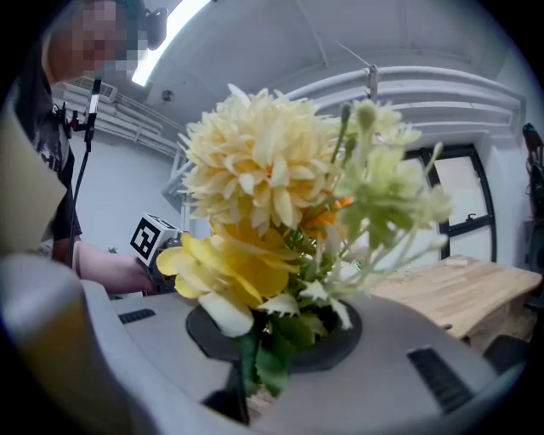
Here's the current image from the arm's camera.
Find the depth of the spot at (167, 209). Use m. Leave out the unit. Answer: 1.94
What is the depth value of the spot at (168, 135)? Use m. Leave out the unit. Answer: 1.70
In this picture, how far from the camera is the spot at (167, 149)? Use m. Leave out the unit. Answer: 1.76
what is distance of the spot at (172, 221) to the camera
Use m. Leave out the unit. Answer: 1.97
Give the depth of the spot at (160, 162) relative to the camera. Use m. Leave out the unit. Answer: 1.84
